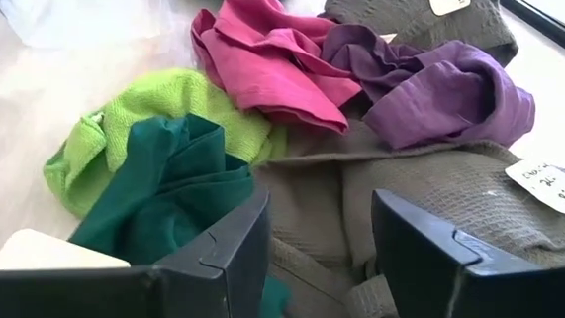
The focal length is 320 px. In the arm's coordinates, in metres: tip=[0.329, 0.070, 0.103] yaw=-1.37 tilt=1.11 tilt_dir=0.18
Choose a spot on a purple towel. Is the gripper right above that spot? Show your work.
Purple towel: at (441, 91)
Going straight down, the gripper lands at: (305, 301)
Error right in the image: about 0.093 m
Error up in the image: about 0.118 m
Image right, in the arm's axes = (cos(yaw), sin(yaw)) = (cos(-1.37), sin(-1.37)) = (0.199, -0.980)
Image up, in the arm's axes = (-sin(yaw), cos(yaw)) = (0.980, 0.199)
Move = error right * image right + error up * image up = 0.093 * (0.199, -0.980) + 0.118 * (0.980, 0.199) = (0.134, -0.068) m
Goal = tip + move = (0.329, 0.070) + (0.134, -0.068) = (0.463, 0.002) m
Distance to move = sqrt(0.134^2 + (-0.068)^2) = 0.150 m
Lined up (within 0.02 m)? 0.150 >= 0.02, so no
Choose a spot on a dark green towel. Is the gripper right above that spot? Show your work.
Dark green towel: at (180, 184)
Going straight down, the gripper lands at: (305, 301)
Error right in the image: about -0.073 m
Error up in the image: about 0.051 m
Image right, in the arm's axes = (cos(yaw), sin(yaw)) = (cos(-1.37), sin(-1.37)) = (0.199, -0.980)
Image up, in the arm's axes = (-sin(yaw), cos(yaw)) = (0.980, 0.199)
Move = error right * image right + error up * image up = -0.073 * (0.199, -0.980) + 0.051 * (0.980, 0.199) = (0.035, 0.082) m
Goal = tip + move = (0.329, 0.070) + (0.035, 0.082) = (0.364, 0.152) m
Distance to move = sqrt(0.035^2 + 0.082^2) = 0.089 m
Lined up (within 0.02 m)? 0.089 >= 0.02, so no
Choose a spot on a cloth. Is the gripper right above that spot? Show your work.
Cloth: at (256, 44)
Going straight down, the gripper lands at: (305, 301)
Error right in the image: about -0.039 m
Error up in the image: about 0.179 m
Image right, in the arm's axes = (cos(yaw), sin(yaw)) = (cos(-1.37), sin(-1.37)) = (0.199, -0.980)
Image up, in the arm's axes = (-sin(yaw), cos(yaw)) = (0.980, 0.199)
Move = error right * image right + error up * image up = -0.039 * (0.199, -0.980) + 0.179 * (0.980, 0.199) = (0.168, 0.074) m
Goal = tip + move = (0.329, 0.070) + (0.168, 0.074) = (0.497, 0.144) m
Distance to move = sqrt(0.168^2 + 0.074^2) = 0.184 m
Lined up (within 0.02 m)? 0.184 >= 0.02, so no
